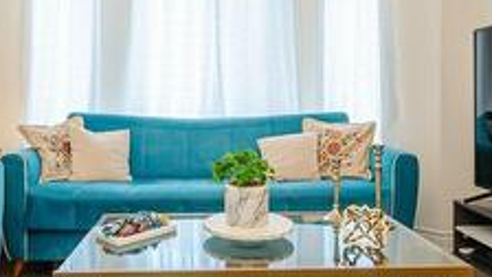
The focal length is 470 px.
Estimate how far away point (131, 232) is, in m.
1.817
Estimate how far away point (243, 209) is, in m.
1.764
